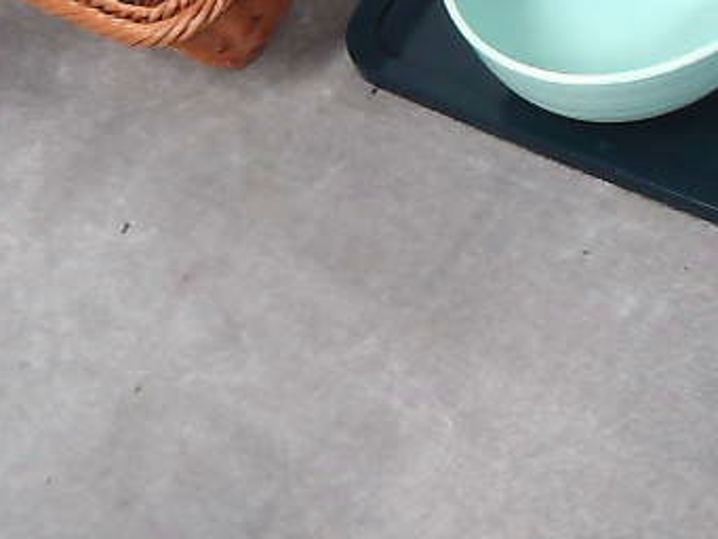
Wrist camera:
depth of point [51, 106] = 0.462 m
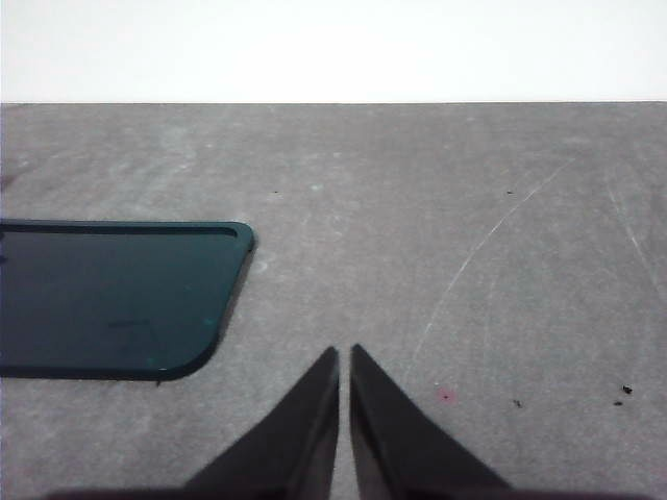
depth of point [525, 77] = 0.639 m
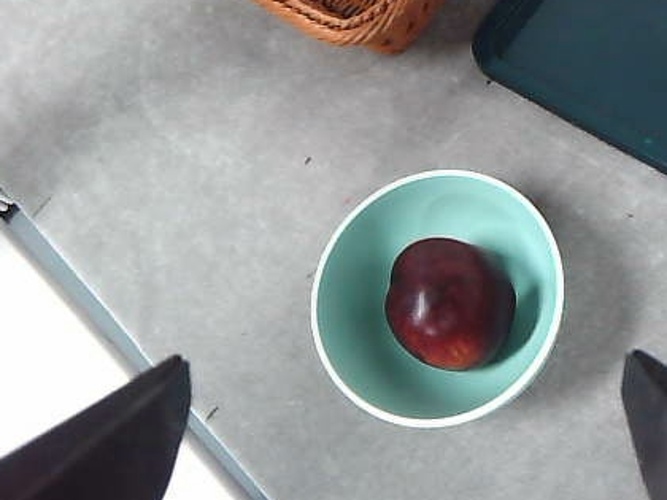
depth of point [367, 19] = 0.383 m
